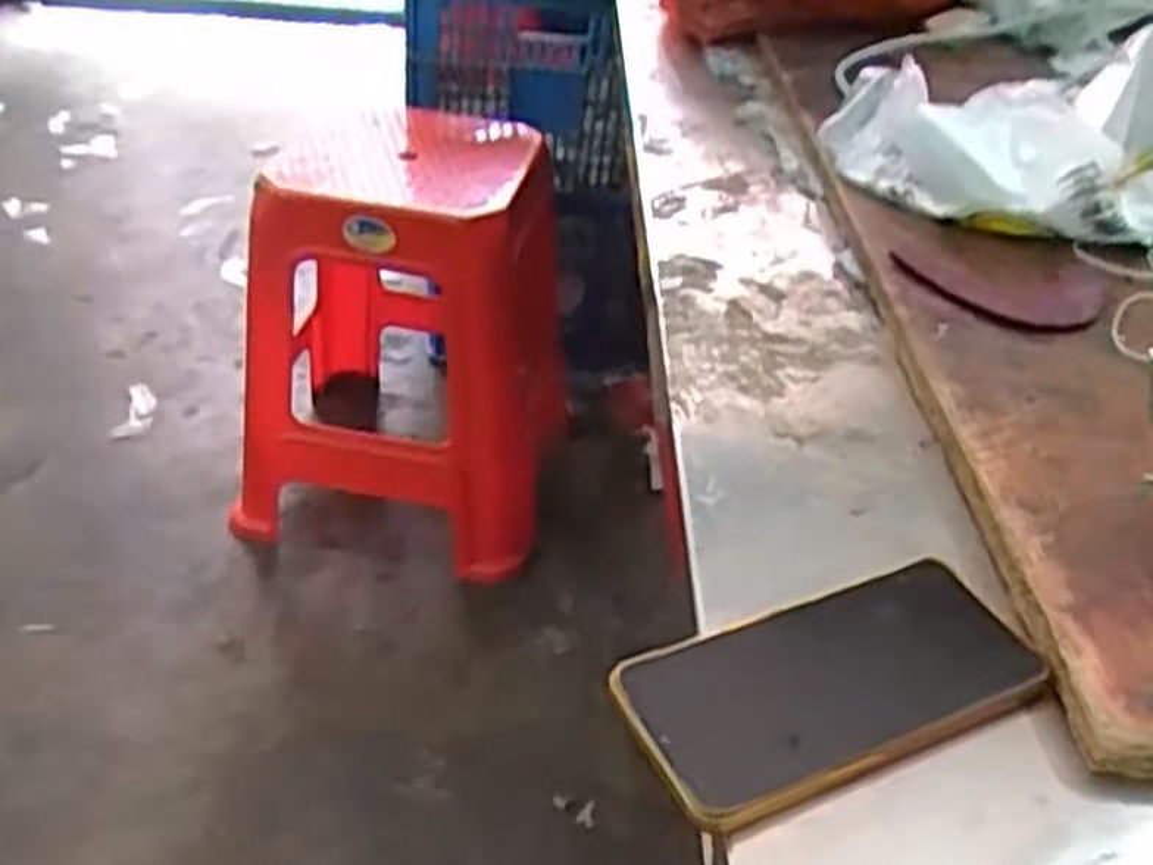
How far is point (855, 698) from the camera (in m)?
0.442
